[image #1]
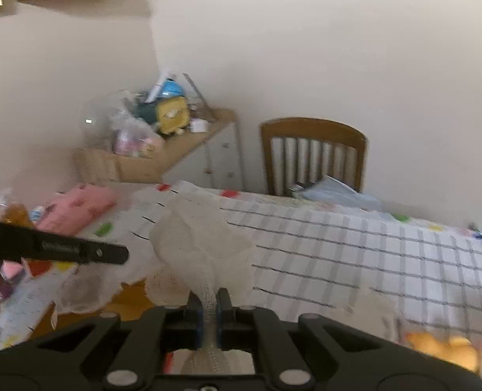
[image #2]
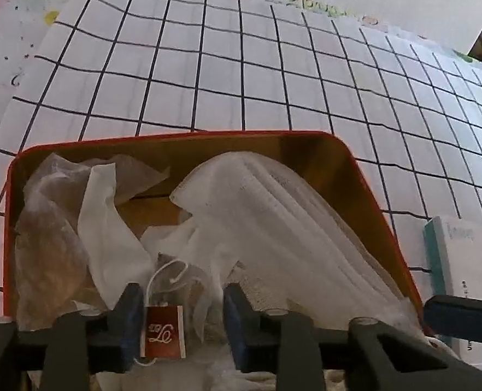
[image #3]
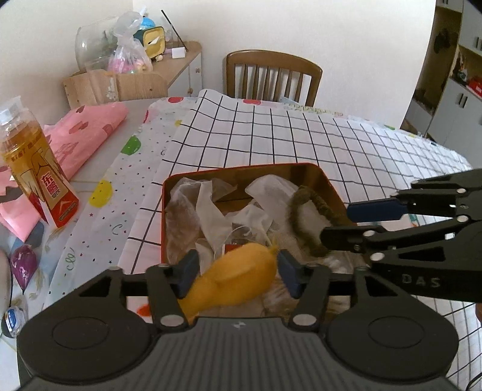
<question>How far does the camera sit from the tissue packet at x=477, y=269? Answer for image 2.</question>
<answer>258 mm.</answer>
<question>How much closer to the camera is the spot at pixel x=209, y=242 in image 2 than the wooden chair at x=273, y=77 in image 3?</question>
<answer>800 mm.</answer>
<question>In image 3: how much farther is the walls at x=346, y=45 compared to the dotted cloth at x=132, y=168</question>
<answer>523 mm.</answer>
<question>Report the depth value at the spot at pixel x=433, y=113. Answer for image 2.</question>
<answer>397 mm.</answer>
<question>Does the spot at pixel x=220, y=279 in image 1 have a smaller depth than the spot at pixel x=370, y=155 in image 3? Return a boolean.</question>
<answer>True</answer>
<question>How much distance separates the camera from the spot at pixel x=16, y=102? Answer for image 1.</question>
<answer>649 mm.</answer>
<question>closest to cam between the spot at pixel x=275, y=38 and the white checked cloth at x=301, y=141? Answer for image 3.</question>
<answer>The white checked cloth at x=301, y=141.</answer>
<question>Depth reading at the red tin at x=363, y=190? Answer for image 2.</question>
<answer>217 mm.</answer>
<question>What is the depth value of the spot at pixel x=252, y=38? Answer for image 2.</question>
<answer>385 mm.</answer>
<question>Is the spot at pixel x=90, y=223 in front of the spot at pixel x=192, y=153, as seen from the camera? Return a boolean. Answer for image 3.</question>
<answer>True</answer>
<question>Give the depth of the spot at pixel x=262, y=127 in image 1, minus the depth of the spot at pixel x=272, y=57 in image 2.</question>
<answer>808 mm.</answer>
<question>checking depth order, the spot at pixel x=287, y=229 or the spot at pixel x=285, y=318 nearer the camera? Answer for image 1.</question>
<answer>The spot at pixel x=285, y=318.</answer>
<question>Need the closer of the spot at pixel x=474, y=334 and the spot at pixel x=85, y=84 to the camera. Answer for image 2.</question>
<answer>The spot at pixel x=474, y=334.</answer>
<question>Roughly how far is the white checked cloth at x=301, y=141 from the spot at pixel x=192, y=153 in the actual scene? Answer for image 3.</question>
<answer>201 mm.</answer>
